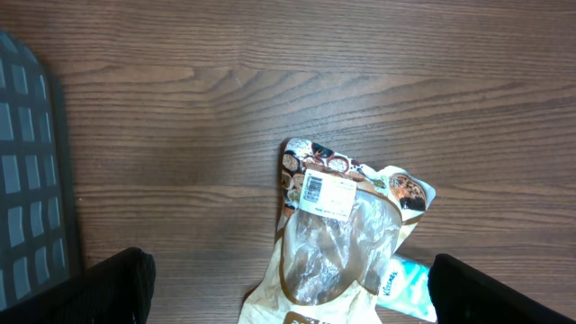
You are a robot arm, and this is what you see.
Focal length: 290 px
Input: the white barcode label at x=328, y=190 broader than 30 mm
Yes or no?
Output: Yes
